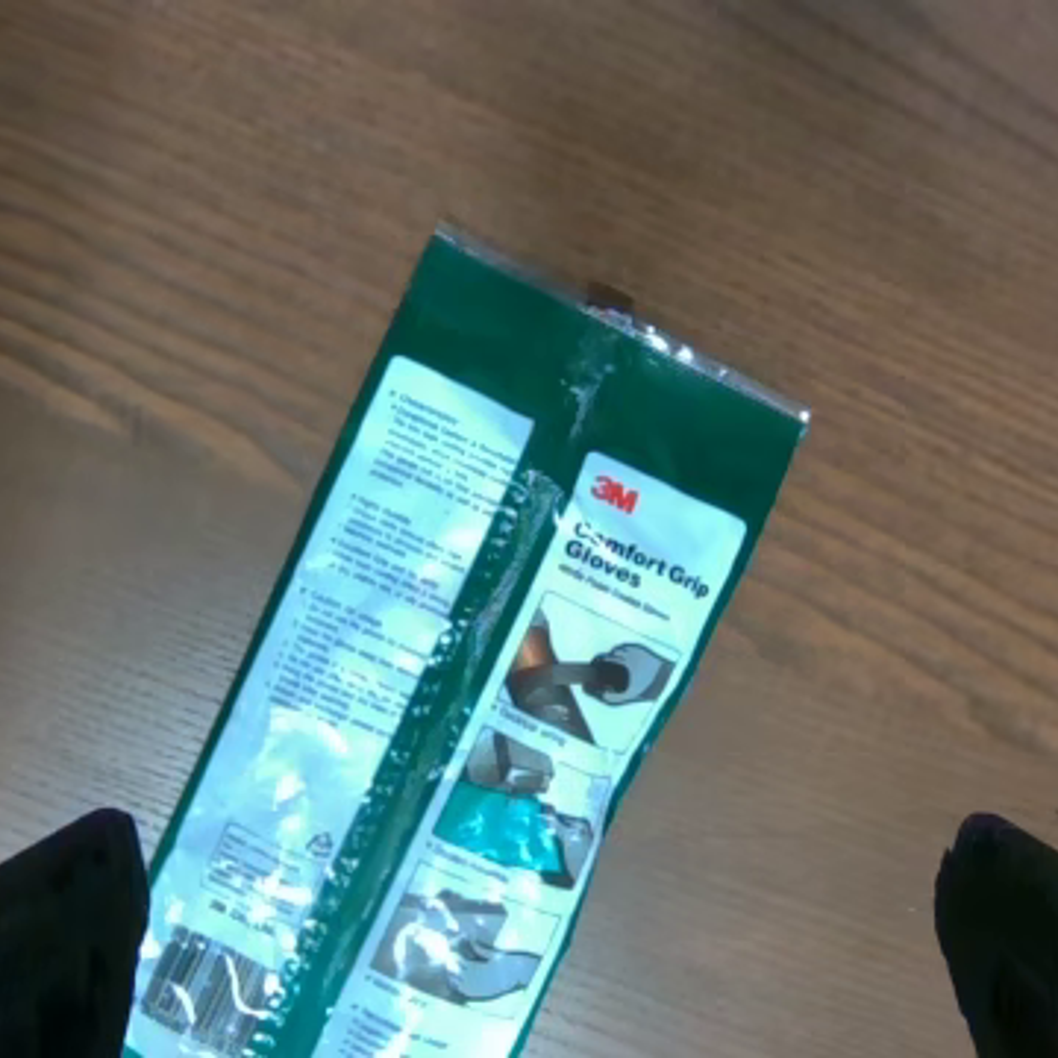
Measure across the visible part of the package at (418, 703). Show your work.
True size ≈ 12.7 cm
Opposite edges: (260, 631), (618, 795)
Size in the image = √((618 - 260)² + (795 - 631)²) = 394 px
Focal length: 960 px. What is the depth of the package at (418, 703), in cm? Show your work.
Distance = focal length × true size / size in the image = 960 × 12.7 / 394 = 30.9 cm
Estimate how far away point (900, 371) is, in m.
0.327
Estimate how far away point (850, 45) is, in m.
0.320
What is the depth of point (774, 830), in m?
0.332
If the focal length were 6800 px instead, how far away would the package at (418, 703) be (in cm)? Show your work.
Distance = focal length × true size / size in the image = 6800 × 12.7 / 394 = 219.2 cm
